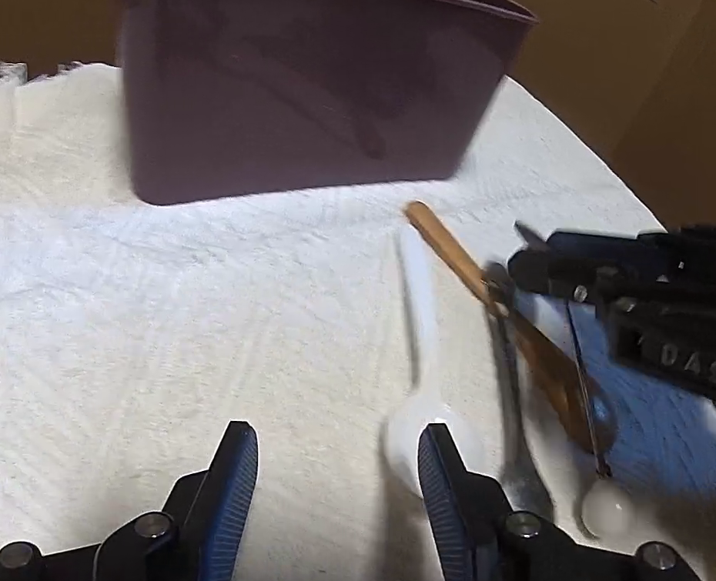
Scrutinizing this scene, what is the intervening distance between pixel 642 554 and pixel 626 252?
138mm

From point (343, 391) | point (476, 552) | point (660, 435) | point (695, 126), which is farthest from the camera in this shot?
point (695, 126)

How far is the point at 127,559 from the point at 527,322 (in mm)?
185

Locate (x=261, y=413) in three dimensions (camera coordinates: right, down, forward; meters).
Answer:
(-0.031, 0.039, 0.146)

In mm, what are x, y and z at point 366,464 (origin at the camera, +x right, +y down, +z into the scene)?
(3, 55, 145)

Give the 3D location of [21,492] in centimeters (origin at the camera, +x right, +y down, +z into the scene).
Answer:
(-10.0, 5.9, 10.6)

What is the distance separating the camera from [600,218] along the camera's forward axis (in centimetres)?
28.5

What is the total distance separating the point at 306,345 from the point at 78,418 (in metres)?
0.083

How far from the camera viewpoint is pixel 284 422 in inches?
5.77

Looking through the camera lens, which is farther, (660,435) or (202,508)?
(660,435)

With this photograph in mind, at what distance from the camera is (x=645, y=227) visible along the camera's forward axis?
304mm

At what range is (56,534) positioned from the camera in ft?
0.335

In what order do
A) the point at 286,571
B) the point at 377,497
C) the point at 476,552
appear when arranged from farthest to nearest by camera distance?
the point at 377,497
the point at 286,571
the point at 476,552

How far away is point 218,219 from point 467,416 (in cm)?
12.9

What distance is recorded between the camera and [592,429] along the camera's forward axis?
0.174 meters

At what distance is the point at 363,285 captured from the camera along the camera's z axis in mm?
193

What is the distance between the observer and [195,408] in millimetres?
141

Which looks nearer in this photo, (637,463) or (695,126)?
(637,463)

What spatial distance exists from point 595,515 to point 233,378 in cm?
14.4

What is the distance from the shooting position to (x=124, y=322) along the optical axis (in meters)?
0.153

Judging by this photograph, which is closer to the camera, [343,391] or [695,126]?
[343,391]

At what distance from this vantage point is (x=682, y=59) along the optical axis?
0.621 meters

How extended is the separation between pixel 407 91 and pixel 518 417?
0.144 meters
